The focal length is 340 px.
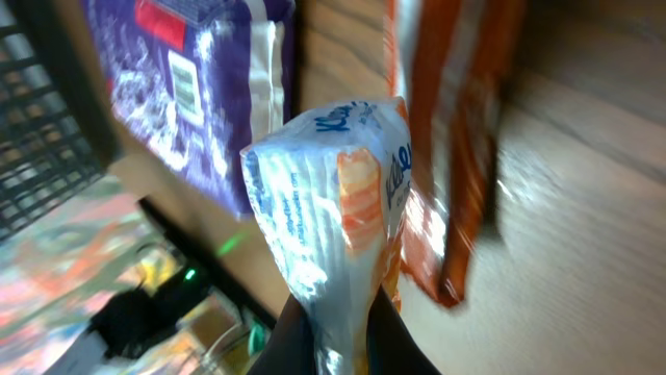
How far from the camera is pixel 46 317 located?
0.977 m

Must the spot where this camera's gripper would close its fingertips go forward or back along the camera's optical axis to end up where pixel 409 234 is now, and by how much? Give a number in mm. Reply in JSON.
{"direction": "forward", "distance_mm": 54}

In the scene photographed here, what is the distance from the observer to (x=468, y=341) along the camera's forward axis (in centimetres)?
20.7

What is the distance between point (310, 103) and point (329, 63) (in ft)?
0.096

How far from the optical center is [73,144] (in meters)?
0.475

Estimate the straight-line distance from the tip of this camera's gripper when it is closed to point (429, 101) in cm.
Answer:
7.8

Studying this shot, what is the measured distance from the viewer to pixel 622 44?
0.091 metres

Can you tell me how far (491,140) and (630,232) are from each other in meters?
0.055

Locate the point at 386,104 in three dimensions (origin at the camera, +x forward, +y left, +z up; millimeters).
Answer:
(84, -14, 20)

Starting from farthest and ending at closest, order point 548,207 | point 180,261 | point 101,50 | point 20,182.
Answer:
point 180,261
point 20,182
point 101,50
point 548,207

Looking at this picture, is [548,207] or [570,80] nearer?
[570,80]

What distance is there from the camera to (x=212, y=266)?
0.539m

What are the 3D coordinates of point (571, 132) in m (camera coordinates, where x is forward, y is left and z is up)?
(0.110, -0.079, 0.018)

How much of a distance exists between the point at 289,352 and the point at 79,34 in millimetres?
474

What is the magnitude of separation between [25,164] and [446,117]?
54.4 cm

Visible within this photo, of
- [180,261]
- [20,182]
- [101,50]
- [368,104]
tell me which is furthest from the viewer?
[180,261]

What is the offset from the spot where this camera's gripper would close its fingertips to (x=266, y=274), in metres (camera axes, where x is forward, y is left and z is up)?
(0.305, 0.074, -0.070)

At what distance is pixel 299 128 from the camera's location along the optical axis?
0.074 m

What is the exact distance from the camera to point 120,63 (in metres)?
0.178

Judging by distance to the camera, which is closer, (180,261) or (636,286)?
(636,286)

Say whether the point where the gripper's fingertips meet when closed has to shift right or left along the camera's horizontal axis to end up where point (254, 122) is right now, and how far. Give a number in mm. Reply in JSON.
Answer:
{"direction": "left", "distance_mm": 38}

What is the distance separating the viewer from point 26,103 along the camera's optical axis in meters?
0.409

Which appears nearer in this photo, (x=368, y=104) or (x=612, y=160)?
(x=368, y=104)

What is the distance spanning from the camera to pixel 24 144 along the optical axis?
42.7cm

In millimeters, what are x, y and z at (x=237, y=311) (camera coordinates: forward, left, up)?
(500, 137, -187)

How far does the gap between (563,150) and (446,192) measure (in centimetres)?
4.1

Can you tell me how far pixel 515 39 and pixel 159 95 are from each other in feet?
0.522
